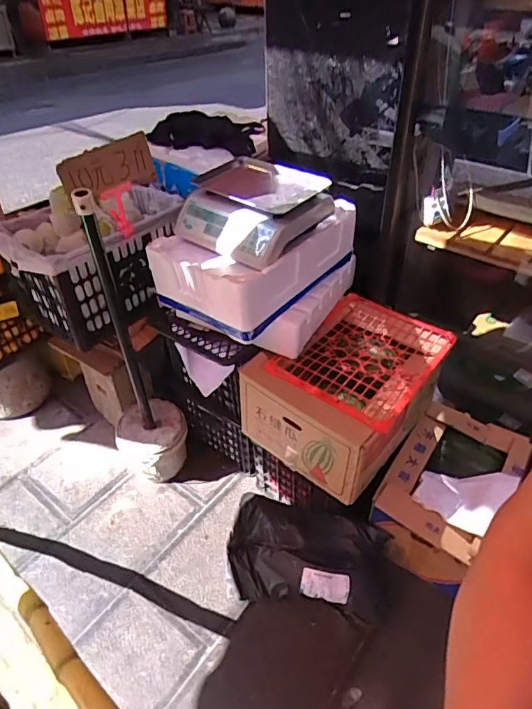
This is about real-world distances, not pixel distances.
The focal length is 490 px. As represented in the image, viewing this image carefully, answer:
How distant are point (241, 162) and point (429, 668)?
1435 millimetres

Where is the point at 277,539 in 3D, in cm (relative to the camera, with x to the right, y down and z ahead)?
(3.1, 49.9, 131.2)

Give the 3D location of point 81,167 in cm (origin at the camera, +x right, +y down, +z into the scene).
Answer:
(-41.8, -42.3, 109.9)

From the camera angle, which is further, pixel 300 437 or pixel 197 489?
pixel 197 489

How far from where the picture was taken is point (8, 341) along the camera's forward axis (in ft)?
4.997

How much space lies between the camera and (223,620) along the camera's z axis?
1.301 metres

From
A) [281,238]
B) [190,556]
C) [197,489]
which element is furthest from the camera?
[197,489]

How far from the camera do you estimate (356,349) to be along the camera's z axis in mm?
1353

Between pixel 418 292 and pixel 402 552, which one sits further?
pixel 418 292

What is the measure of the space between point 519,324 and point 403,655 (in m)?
1.204

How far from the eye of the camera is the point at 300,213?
47.38 inches

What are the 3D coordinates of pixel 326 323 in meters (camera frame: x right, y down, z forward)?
(0.177, -0.091, 1.420)

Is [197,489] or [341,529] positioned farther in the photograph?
[197,489]

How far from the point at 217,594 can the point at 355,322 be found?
2.843ft

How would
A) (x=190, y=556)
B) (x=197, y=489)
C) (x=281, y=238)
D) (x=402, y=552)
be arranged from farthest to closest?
1. (x=197, y=489)
2. (x=190, y=556)
3. (x=402, y=552)
4. (x=281, y=238)

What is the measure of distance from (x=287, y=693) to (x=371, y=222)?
1304 millimetres

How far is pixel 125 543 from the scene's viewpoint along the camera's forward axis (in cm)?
146.4

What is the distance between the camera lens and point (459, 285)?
68.90 inches

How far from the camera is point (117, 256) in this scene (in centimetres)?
132.2

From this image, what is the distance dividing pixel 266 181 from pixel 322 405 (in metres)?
0.659

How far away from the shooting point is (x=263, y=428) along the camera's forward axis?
132.0cm

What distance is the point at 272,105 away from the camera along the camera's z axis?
5.061 feet

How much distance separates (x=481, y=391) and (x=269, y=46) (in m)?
1.360
